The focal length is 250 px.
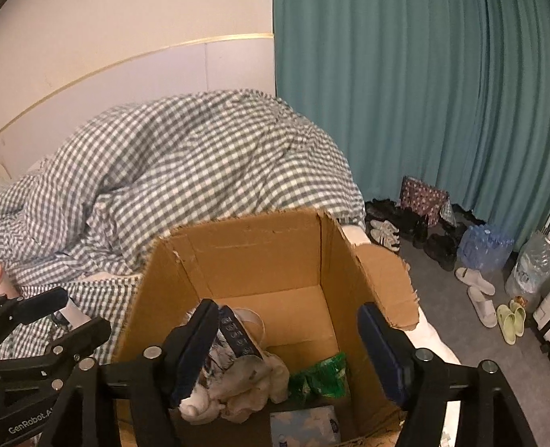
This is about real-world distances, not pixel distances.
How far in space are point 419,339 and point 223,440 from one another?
0.969 feet

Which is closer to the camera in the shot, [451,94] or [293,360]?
[293,360]

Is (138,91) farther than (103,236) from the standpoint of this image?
Yes

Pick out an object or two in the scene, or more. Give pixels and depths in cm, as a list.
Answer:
- open cardboard box (258, 250): 35.4 cm
- teal curtain (429, 90): 123.5 cm
- blue tissue packet (303, 427): 19.7 cm
- green snack bag (321, 378): 23.7 cm

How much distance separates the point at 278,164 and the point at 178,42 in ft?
3.36

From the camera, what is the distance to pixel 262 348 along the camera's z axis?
1.029 feet

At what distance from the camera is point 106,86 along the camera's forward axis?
925mm

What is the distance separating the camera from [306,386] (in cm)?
22.9

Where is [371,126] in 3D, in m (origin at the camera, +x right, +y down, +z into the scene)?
(0.588, -0.614, 1.369)

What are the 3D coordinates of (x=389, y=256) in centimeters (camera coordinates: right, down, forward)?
(11.4, 3.2, 22.7)

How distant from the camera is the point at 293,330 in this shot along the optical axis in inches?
13.18

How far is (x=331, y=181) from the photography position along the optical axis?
0.50m

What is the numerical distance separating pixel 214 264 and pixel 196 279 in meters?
0.05

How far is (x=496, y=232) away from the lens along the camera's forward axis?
1117 millimetres

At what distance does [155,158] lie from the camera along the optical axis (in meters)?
0.45

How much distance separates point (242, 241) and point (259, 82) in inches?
41.06

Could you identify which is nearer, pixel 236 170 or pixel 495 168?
pixel 236 170

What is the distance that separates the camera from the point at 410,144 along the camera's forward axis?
1.47m
